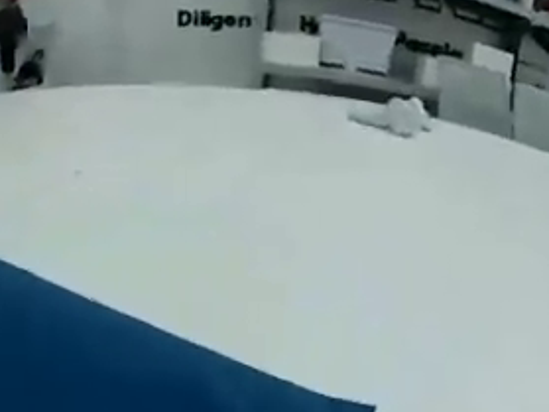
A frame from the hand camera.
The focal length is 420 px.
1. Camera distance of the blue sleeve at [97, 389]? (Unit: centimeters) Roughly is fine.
16
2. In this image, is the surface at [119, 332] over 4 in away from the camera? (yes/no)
yes
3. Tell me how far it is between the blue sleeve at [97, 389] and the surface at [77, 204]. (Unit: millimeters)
218
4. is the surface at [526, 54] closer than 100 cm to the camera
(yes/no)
no
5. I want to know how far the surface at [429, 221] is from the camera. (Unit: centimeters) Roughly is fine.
38
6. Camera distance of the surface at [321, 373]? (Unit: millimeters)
196
